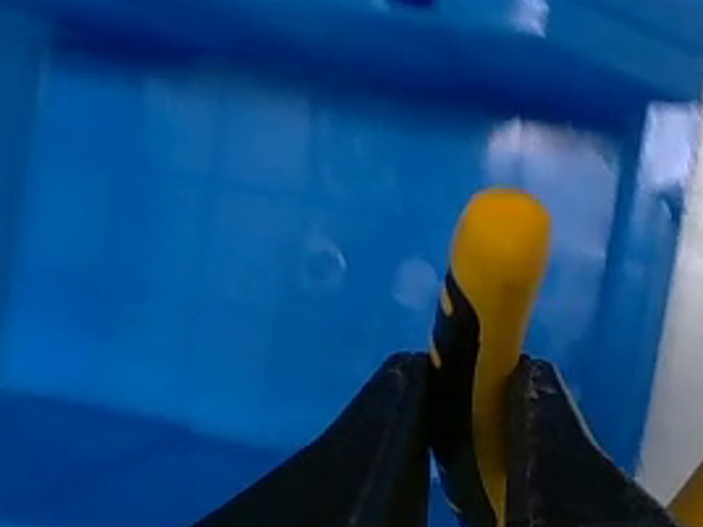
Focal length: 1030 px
- Pixel (82,163) nearer to the lens than pixel (334,507)? True or false?
- false
- What's the range from the camera to pixel (174,205)?
- 363 millimetres
- Compute the depth of pixel (166,486) in camera coordinates.
- 309 millimetres
